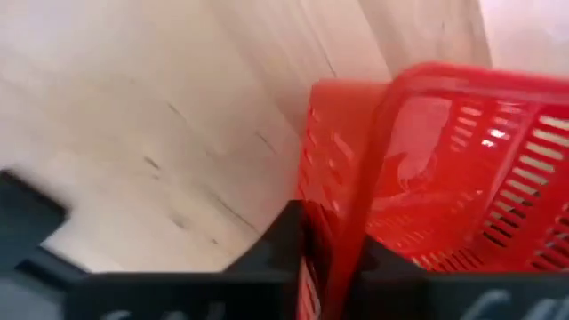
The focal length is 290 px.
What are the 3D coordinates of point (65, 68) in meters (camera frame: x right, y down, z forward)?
(-0.064, -0.027, 0.084)

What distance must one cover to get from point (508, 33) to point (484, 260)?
11.5cm

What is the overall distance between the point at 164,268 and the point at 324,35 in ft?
0.369

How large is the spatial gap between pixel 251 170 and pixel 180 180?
0.027 meters

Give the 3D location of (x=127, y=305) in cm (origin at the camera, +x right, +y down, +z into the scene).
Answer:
(-1.9, 1.8, 3.5)

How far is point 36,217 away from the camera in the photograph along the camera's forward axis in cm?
9.5

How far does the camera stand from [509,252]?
15.3 centimetres

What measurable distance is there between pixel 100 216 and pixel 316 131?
84mm

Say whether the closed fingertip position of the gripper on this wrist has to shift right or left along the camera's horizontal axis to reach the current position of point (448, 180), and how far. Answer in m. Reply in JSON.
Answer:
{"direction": "right", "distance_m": 0.074}

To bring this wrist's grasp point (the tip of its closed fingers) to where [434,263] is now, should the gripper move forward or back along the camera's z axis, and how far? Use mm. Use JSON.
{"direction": "forward", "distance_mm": 47}

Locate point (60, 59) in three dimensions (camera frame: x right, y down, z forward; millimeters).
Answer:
(-64, -30, 83)

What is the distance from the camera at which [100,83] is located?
0.288 feet

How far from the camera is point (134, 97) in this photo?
0.302ft

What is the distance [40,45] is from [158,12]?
1.32 inches

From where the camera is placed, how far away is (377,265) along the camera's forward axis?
0.199 ft

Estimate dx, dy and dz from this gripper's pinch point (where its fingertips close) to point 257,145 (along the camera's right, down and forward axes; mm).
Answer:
(-20, -25, 2)

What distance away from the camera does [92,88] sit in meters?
0.088

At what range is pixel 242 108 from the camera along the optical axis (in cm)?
10.3

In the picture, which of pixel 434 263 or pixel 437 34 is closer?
pixel 437 34

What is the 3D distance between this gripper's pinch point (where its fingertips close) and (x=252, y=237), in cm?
3.5

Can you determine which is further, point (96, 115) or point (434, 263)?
point (434, 263)

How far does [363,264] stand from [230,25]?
3.12 inches

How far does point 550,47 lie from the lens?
0.131m

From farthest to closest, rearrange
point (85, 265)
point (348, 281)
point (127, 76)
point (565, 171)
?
point (565, 171) → point (85, 265) → point (127, 76) → point (348, 281)

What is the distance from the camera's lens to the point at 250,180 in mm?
116

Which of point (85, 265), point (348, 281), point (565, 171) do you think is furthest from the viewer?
point (565, 171)

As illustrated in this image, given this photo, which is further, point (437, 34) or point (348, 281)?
point (437, 34)
